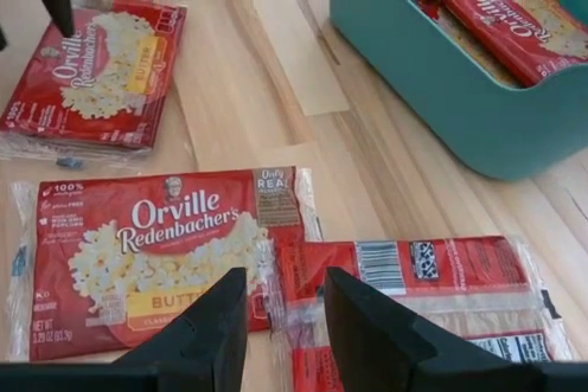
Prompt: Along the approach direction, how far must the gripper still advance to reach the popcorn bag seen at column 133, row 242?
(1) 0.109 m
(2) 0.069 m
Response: 1

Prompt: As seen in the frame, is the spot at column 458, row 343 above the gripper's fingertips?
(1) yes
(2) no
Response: 2

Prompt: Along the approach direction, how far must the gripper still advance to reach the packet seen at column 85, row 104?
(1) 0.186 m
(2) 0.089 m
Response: 1

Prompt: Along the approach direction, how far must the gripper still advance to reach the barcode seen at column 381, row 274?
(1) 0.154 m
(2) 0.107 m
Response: 2

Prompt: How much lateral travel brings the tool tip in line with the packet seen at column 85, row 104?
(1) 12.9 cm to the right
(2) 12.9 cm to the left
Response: 2

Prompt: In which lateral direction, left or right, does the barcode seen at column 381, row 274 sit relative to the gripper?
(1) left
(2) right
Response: 2

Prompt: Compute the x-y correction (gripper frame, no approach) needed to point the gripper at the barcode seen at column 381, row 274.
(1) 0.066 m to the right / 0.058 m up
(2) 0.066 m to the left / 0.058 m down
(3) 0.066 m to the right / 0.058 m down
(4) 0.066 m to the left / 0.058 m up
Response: 3

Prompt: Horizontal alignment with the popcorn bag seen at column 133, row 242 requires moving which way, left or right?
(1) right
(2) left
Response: 2

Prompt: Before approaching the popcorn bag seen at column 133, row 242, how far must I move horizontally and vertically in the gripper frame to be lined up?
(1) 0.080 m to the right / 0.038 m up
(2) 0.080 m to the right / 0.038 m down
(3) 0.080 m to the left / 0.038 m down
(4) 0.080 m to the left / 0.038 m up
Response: 3

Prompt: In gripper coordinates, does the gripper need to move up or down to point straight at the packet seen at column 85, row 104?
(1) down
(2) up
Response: 2

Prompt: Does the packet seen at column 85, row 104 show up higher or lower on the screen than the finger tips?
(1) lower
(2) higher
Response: 2

